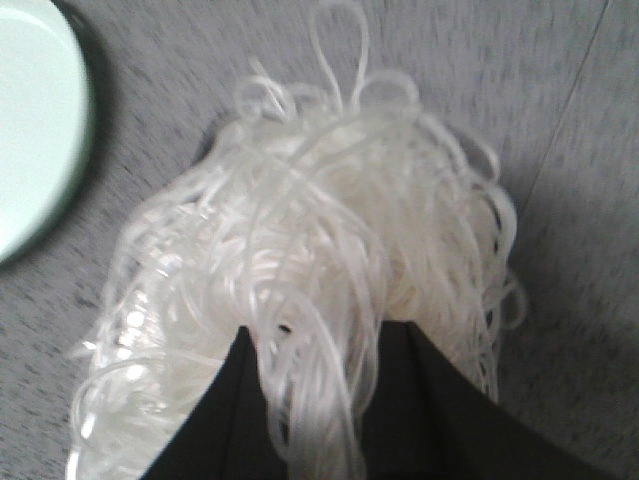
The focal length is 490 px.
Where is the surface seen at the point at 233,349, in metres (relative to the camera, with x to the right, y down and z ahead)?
(-0.017, 0.025, 0.103)

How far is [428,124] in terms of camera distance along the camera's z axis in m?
0.248

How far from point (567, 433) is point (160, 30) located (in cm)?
29.3

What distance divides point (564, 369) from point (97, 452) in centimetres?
19.5

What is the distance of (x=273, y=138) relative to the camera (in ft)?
0.662

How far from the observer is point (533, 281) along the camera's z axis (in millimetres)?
227

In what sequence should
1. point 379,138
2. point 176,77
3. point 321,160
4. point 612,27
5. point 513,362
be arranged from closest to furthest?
1. point 321,160
2. point 379,138
3. point 513,362
4. point 612,27
5. point 176,77

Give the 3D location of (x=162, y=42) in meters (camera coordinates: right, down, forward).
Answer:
(-0.089, -0.107, 0.286)

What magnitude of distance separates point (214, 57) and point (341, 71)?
0.241 feet

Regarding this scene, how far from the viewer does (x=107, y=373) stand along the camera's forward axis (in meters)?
0.194

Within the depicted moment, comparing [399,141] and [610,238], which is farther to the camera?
[610,238]

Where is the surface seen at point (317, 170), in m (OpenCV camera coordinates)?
(0.000, -0.018, 0.153)

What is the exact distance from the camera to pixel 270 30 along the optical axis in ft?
0.904

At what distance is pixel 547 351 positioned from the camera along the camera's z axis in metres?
0.220

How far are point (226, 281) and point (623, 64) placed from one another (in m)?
0.219

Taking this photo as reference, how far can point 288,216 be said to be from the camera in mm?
141

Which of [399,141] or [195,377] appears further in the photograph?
[399,141]

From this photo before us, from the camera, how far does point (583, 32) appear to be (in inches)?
9.68

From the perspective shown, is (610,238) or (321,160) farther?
(610,238)

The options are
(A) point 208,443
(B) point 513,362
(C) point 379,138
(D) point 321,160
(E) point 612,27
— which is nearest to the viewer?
(A) point 208,443

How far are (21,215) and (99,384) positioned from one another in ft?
0.424

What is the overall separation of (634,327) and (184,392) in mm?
190

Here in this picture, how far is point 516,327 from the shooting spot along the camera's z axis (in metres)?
0.224
